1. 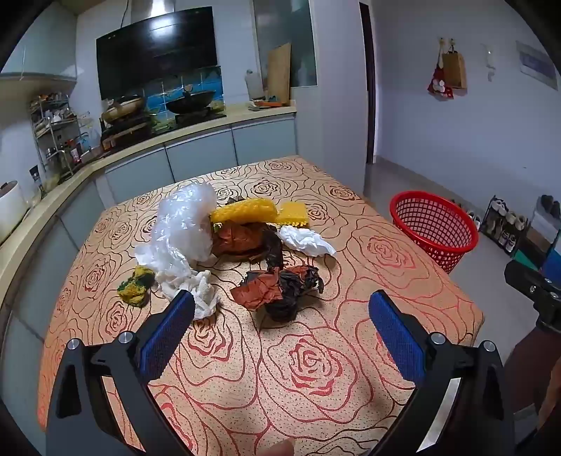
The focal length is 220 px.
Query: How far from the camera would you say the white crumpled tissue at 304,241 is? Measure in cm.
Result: Around 28.7 cm.
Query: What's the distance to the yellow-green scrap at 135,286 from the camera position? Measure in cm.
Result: Around 23.5 cm.
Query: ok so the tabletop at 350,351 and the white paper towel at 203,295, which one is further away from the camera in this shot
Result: The white paper towel.
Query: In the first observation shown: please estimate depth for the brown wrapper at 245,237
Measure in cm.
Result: Around 27.2 cm.
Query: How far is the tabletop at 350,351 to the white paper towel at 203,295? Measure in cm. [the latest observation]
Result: Around 16.2 cm.
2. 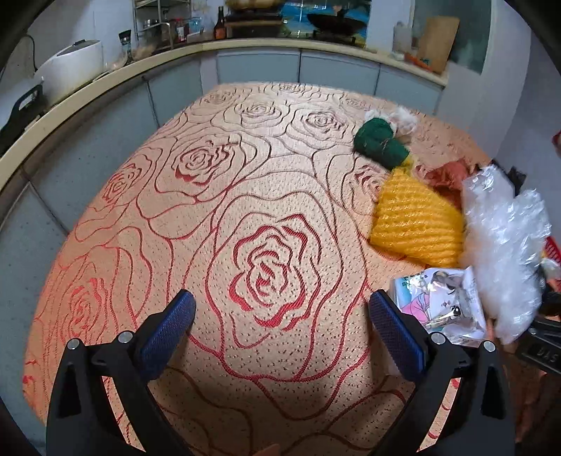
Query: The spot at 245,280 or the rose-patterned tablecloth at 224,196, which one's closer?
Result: The spot at 245,280.
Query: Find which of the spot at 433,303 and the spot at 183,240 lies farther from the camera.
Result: The spot at 183,240.
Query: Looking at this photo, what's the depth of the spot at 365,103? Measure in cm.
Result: Around 34.9 cm.
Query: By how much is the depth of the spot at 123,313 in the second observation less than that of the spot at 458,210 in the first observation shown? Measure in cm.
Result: 26.0 cm.
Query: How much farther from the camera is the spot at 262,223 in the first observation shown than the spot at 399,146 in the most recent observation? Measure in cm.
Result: 10.1 cm.
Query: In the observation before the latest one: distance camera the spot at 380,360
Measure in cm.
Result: Around 16.8 cm.
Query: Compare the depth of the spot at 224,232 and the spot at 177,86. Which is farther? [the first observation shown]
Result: The spot at 177,86.
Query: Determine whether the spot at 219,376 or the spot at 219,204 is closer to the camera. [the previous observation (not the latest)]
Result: The spot at 219,376.
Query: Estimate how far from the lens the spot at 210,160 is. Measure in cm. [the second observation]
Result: Around 20.0 cm.
